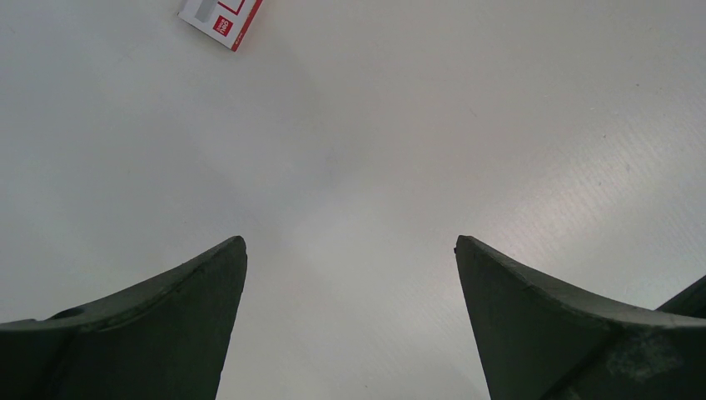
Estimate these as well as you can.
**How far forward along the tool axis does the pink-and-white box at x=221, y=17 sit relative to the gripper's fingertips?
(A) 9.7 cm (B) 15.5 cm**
B

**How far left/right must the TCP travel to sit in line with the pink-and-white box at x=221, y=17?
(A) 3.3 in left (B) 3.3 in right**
A

